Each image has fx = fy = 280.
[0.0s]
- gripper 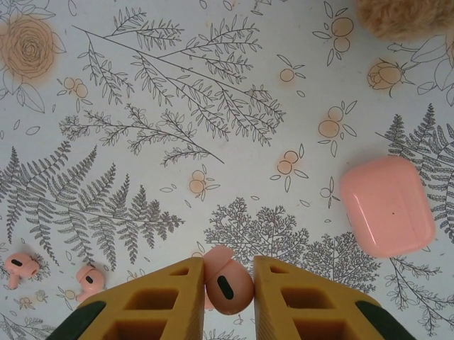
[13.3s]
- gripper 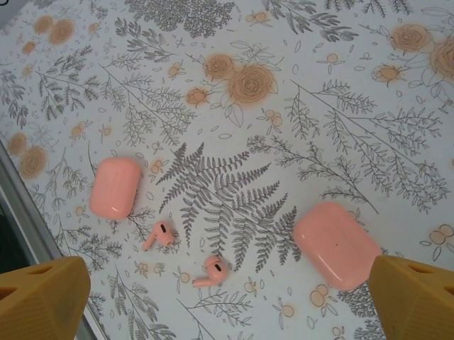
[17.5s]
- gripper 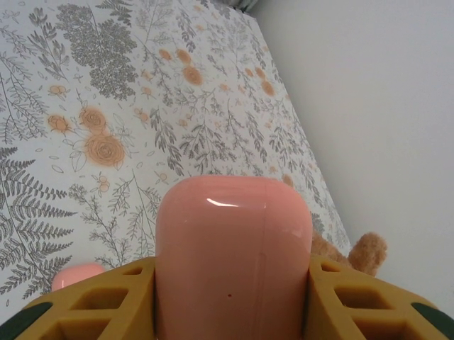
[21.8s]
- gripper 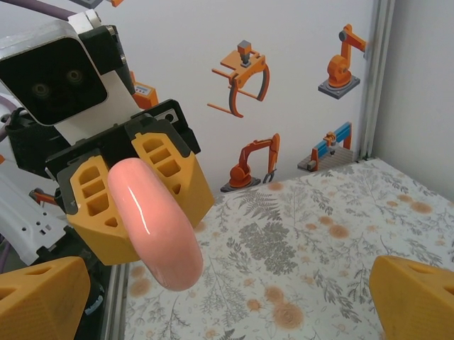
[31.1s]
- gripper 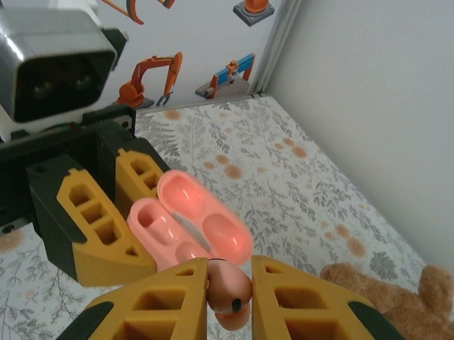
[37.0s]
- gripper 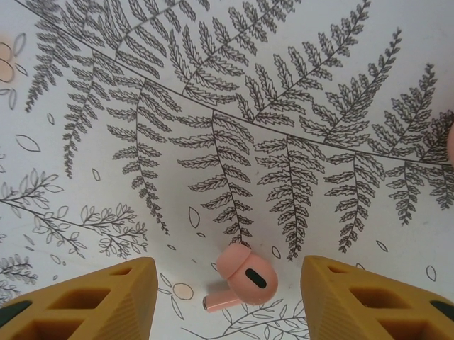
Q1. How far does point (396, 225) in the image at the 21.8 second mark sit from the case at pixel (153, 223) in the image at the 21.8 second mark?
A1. approx. 61.5 centimeters

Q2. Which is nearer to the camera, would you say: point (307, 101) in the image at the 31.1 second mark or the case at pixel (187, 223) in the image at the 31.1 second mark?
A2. the case at pixel (187, 223) in the image at the 31.1 second mark

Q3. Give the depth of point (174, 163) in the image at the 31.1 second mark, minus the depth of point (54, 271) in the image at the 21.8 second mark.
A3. 50.8 centimeters

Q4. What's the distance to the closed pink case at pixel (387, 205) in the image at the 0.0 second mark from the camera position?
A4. approx. 16.0 centimeters

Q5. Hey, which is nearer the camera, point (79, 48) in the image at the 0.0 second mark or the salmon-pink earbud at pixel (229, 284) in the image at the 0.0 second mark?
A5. the salmon-pink earbud at pixel (229, 284) in the image at the 0.0 second mark

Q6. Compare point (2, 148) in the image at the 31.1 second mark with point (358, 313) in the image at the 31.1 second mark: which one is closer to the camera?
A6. point (358, 313) in the image at the 31.1 second mark

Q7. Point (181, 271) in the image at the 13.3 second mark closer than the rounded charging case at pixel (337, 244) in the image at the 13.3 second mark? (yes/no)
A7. no

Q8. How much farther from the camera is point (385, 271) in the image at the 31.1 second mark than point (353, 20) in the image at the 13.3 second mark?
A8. 28.0 centimeters

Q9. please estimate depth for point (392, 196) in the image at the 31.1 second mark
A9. approx. 64.7 centimeters

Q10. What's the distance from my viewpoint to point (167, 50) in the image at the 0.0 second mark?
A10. approx. 18.4 centimeters

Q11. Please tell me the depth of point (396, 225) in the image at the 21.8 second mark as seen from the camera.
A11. approx. 57.4 centimeters

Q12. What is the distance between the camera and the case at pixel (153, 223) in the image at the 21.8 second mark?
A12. approx. 9.9 centimeters

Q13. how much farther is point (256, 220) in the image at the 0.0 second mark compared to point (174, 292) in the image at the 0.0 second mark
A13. approx. 12.2 centimeters

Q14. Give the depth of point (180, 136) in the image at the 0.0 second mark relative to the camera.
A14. approx. 19.1 centimeters

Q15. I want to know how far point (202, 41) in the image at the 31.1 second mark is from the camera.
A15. approx. 69.2 centimeters

